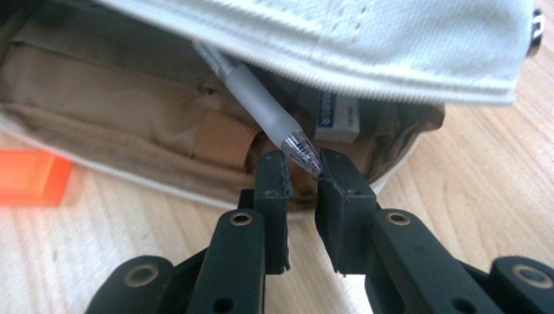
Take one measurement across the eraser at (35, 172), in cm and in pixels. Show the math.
True size: about 2.4 cm
Edge pixels: (35, 151), (35, 204)
Apparent size = 204 - 151 = 53 px
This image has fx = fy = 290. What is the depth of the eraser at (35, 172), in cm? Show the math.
Depth = focal length * true size / apparent size = 290 * 2.4 / 53 = 13.1 cm
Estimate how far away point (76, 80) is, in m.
0.142
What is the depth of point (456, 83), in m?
0.066
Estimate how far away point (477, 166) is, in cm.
13.2
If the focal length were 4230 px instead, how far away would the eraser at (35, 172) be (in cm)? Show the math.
Depth = focal length * true size / apparent size = 4230 * 2.4 / 53 = 191.5 cm
